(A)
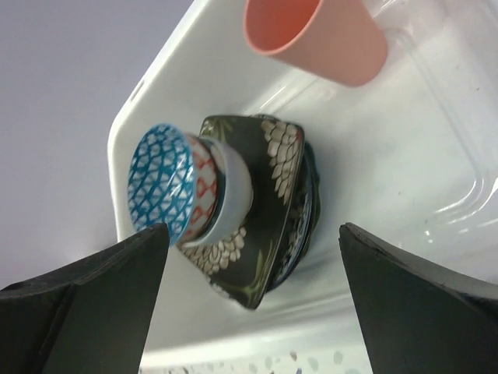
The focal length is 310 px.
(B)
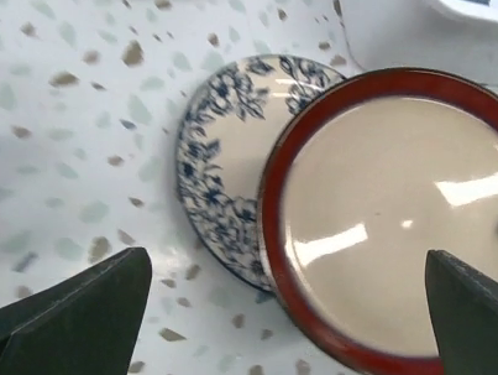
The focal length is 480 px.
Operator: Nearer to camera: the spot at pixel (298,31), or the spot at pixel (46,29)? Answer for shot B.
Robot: Should be the spot at pixel (46,29).
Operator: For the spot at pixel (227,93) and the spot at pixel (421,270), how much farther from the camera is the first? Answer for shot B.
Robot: 112 mm more distance.
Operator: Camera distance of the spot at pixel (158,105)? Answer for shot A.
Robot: About 387 mm from the camera.
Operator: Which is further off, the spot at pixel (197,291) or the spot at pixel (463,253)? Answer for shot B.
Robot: The spot at pixel (197,291) is the more distant one.
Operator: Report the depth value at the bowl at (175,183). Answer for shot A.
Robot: Looks like 279 mm.
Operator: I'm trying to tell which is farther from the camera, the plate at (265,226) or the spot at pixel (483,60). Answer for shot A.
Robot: The plate at (265,226) is the farther one.
